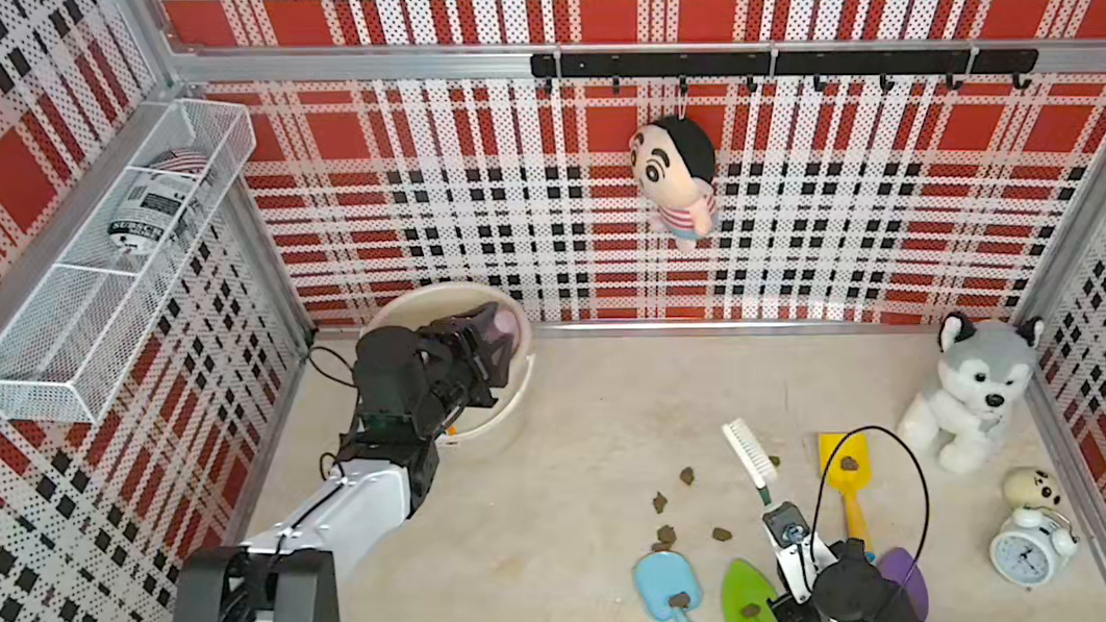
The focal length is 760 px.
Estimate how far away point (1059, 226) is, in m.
1.128
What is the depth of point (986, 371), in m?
0.930
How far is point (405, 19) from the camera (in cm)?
89.0
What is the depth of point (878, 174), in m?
1.076
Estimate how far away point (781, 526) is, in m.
0.675
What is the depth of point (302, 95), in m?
0.961
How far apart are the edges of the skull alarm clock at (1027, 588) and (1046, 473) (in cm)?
16.2
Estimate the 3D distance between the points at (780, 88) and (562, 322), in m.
0.523
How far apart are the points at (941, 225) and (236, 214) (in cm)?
101.4
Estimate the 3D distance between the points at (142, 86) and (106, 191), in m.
0.198
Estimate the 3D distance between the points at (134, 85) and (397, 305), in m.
0.377
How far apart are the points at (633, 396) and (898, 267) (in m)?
0.470
